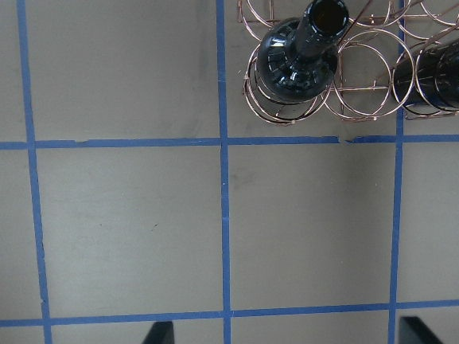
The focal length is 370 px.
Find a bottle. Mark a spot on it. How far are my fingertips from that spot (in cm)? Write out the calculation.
Where the fingertips would meet: at (284, 327), depth ≈ 16.0 cm
Bottle: at (297, 52), depth ≈ 27.8 cm
Ahead = object depth - fingertip depth = 27.8 - 16.0 = 11.8 cm
Right of the fingertips ≈ 1.8 cm
Down from the fingertips ≈ -16.3 cm
Total distance = sqrt(ahead^2 + right^2 + down^2) = sqrt(11.8^2 + 1.8^2 + (-16.3)^2) = 20.2 cm
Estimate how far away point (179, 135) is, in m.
0.476
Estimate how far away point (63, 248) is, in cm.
48.5
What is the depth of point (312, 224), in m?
0.503
